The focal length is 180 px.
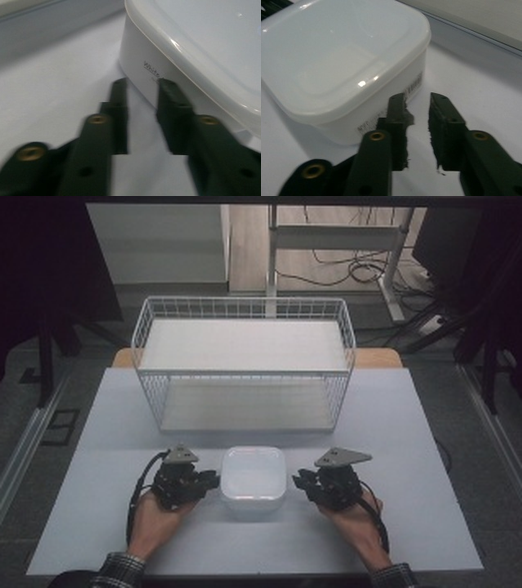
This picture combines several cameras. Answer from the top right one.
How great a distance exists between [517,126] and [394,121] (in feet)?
0.386

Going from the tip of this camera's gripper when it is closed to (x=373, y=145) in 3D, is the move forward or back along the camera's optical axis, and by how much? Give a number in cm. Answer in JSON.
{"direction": "back", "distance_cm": 4.5}

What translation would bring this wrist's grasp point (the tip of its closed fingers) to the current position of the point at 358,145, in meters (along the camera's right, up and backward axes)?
(-0.043, -0.030, -0.034)

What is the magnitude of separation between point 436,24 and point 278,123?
0.685ft

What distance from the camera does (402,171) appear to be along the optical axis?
0.132 metres

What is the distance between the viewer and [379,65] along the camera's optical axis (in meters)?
0.108

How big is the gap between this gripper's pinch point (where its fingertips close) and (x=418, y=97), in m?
0.057

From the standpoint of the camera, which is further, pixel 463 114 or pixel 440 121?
pixel 463 114

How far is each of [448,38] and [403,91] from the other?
0.108 metres

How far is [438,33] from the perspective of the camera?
0.698ft

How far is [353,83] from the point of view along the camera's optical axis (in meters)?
0.103

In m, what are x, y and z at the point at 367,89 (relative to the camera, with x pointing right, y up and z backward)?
(-0.014, 0.005, -0.104)

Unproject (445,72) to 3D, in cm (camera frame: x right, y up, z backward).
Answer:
(5.6, 2.6, -17.8)

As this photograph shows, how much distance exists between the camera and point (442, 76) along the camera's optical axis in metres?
0.176

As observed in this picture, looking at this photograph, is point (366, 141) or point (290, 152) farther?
point (290, 152)

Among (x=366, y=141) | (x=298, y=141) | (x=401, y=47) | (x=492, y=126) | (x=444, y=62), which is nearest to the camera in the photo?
(x=366, y=141)

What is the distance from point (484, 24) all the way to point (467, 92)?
8.5 cm

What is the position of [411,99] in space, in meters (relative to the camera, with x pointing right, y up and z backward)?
(0.019, -0.001, -0.167)

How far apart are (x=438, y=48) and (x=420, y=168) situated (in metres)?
0.132

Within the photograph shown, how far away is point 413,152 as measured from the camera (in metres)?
0.139

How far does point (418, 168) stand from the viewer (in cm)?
13.2

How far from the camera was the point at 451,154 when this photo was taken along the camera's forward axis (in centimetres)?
7.7

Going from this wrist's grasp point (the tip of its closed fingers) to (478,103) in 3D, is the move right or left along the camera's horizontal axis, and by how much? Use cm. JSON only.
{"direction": "right", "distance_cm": 6.2}

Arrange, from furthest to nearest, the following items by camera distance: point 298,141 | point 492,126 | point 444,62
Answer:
point 444,62 → point 298,141 → point 492,126

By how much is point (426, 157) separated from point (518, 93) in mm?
103

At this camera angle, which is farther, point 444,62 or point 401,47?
point 444,62

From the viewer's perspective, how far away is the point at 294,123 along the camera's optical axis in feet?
0.563
